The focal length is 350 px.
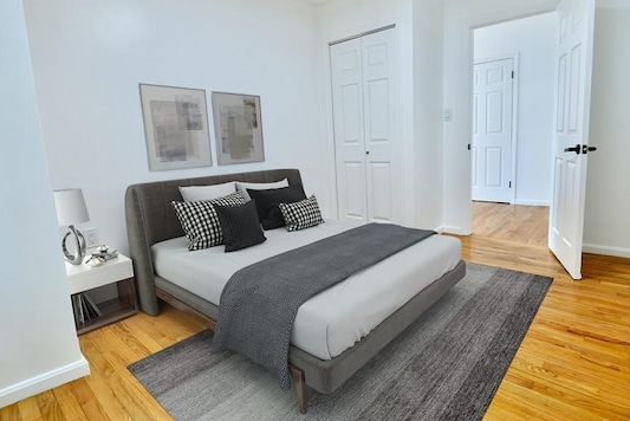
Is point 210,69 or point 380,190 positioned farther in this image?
point 380,190

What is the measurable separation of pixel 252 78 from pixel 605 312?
11.4 ft

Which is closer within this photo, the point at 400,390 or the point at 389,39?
the point at 400,390

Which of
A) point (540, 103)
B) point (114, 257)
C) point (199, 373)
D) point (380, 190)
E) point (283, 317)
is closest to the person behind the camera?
point (283, 317)

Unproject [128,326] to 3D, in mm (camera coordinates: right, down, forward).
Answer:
(-1253, 781, 2507)

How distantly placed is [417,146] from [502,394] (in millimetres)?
2546

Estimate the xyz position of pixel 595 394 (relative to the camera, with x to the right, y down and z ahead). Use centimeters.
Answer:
(127, 83, 156)

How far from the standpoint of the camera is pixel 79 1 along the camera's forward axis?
8.15ft

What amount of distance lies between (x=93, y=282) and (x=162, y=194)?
2.47ft

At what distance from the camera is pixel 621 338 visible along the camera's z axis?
1939 millimetres

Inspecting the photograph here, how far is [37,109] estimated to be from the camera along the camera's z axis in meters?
1.77

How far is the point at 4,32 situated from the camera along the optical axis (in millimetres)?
1660

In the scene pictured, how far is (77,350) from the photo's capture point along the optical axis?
6.56ft

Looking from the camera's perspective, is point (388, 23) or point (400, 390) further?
point (388, 23)

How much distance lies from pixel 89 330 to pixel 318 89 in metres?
3.31

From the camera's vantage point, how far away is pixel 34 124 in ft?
5.82

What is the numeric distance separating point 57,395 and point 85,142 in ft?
5.31

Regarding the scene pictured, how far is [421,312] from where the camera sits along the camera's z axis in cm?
204

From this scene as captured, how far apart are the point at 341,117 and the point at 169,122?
1.98m

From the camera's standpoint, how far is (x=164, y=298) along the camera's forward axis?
2535 mm

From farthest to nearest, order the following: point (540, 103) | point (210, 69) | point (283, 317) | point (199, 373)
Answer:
1. point (540, 103)
2. point (210, 69)
3. point (199, 373)
4. point (283, 317)

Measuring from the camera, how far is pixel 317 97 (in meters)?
4.30

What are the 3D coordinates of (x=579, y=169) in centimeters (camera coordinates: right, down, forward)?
(199, -31, 253)
